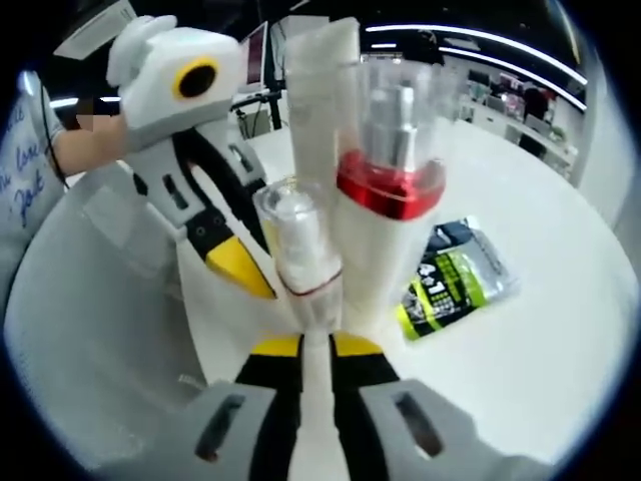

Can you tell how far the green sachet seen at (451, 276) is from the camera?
17.1 cm

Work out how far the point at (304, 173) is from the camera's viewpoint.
11.1 cm

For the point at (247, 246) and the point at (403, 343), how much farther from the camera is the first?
9.0 cm

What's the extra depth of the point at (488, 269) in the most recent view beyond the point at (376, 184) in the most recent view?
10.4 cm

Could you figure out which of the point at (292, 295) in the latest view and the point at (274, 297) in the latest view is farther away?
the point at (274, 297) in the latest view

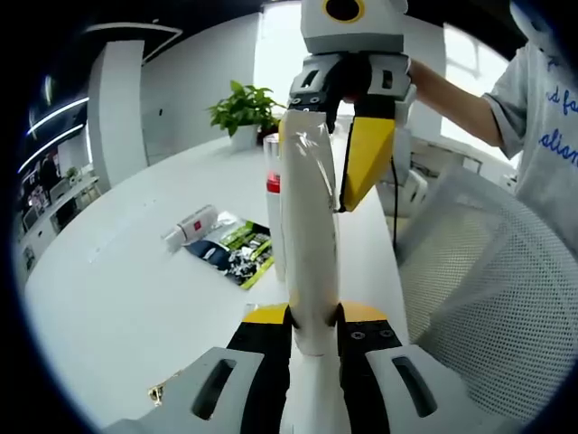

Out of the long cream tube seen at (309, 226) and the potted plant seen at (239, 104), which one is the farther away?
the potted plant

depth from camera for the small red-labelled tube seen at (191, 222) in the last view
28.7 cm

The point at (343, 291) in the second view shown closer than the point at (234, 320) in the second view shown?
no

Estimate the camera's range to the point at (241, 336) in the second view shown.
7.2 cm

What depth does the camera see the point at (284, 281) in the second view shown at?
22.8 cm

